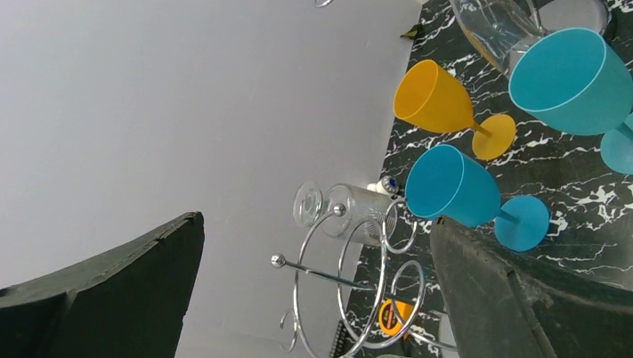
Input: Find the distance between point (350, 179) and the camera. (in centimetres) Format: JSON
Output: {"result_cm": 78.3}
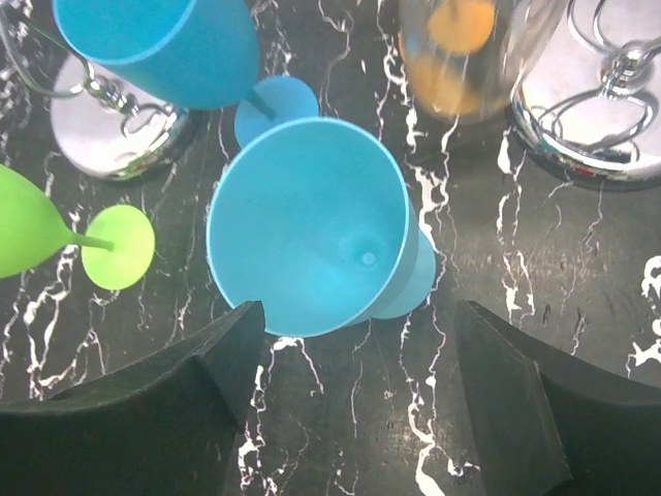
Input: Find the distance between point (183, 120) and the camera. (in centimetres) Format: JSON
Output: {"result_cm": 38.9}
